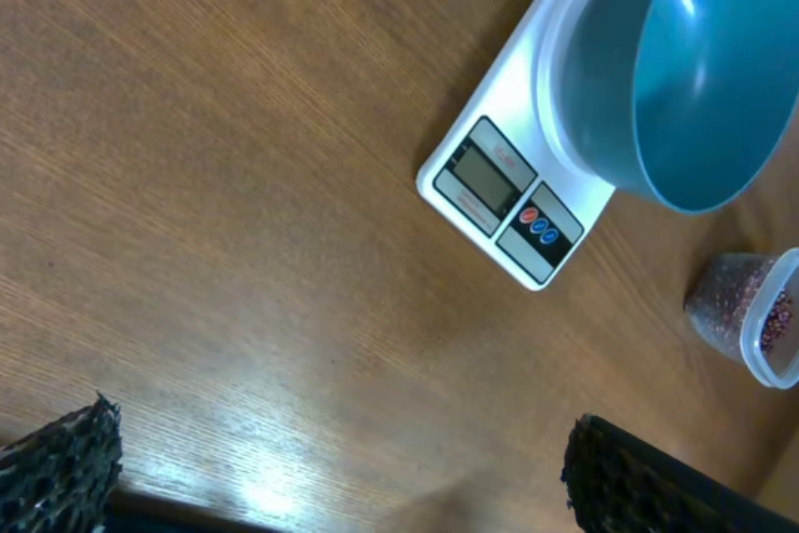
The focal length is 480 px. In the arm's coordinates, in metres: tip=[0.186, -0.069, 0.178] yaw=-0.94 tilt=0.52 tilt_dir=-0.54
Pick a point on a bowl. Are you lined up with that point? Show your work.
Bowl: pixel (684, 104)
Spot straight below the gripper: (185, 246)
Gap right in the picture ≈ 0.343 m
Gap up in the picture ≈ 0.084 m
Picture right, in the arm's axes = (cos(yaw), sin(yaw)) = (cos(-0.94), sin(-0.94)) = (0.590, -0.808)
Picture up, in the arm's axes = (-sin(yaw), cos(yaw)) = (0.808, 0.590)
Move = gap right × picture right + gap up × picture up = 0.343 × (0.590, -0.808) + 0.084 × (0.808, 0.590) = (0.270, -0.228) m
Goal = tip + move = (0.186, -0.069) + (0.270, -0.228) = (0.456, -0.297) m
Length of the move = √(0.270² + (-0.228)²) = 0.353 m
Lined up (within 0.02 m)? 0.353 ≥ 0.02, so no
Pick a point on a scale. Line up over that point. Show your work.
Scale: pixel (511, 200)
Spot straight below the gripper: (185, 246)
Gap right in the picture ≈ 0.216 m
Gap up in the picture ≈ 0.017 m
Picture right, in the arm's axes = (cos(yaw), sin(yaw)) = (cos(-0.94), sin(-0.94)) = (0.590, -0.808)
Picture up, in the arm's axes = (-sin(yaw), cos(yaw)) = (0.808, 0.590)
Move = gap right × picture right + gap up × picture up = 0.216 × (0.590, -0.808) + 0.017 × (0.808, 0.590) = (0.141, -0.164) m
Goal = tip + move = (0.186, -0.069) + (0.141, -0.164) = (0.327, -0.233) m
Length of the move = √(0.141² + (-0.164)²) = 0.216 m
Lined up already (within 0.02 m)? 0.216 ≥ 0.02, so no
